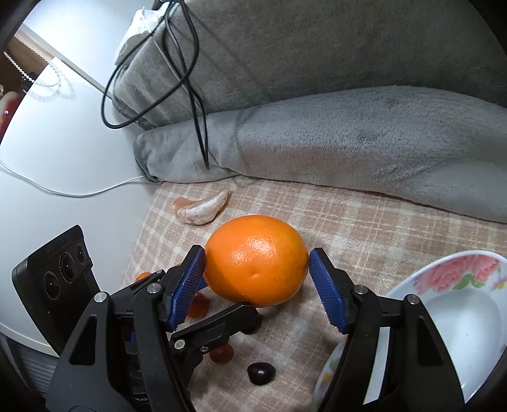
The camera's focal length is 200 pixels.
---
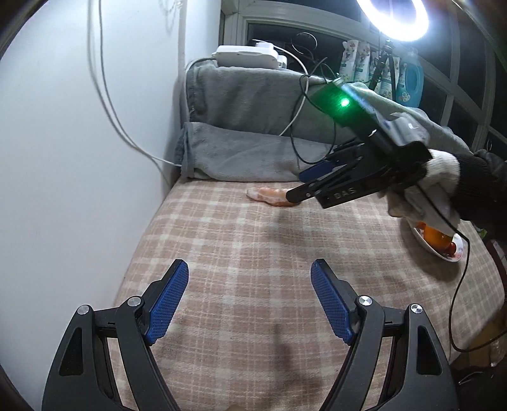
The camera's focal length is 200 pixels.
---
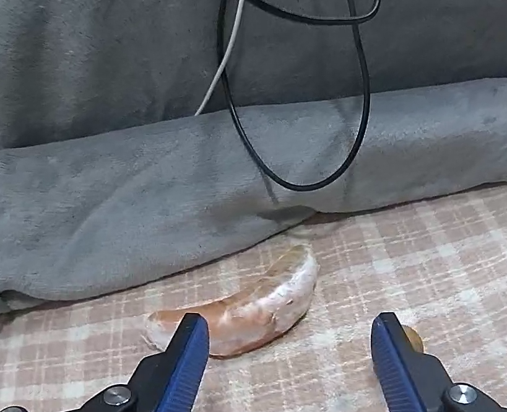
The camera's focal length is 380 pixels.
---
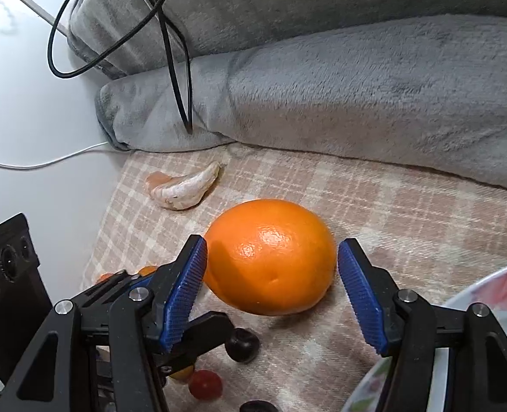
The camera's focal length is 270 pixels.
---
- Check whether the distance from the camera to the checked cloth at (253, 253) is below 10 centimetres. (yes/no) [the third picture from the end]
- No.
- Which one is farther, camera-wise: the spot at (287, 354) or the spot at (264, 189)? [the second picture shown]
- The more distant is the spot at (264, 189).
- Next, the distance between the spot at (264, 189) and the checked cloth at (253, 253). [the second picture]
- The distance is about 10.8 centimetres.
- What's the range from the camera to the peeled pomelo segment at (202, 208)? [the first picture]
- The camera is 22.8 centimetres from the peeled pomelo segment at (202, 208).
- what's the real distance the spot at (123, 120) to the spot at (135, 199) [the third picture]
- 5.6 centimetres
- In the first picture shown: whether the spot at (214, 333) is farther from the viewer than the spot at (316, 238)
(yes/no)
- No.
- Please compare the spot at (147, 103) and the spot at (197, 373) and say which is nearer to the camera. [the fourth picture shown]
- The spot at (197, 373) is nearer the lens.
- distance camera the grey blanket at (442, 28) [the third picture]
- Approximately 23.3 centimetres.
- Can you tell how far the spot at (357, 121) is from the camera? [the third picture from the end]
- That's 12.9 centimetres.
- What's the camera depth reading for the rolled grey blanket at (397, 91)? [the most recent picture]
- Depth: 10.5 centimetres.
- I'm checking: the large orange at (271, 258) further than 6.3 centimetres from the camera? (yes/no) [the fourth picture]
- Yes.
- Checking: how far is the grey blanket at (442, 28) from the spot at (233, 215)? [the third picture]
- Best guess: 20.2 centimetres.
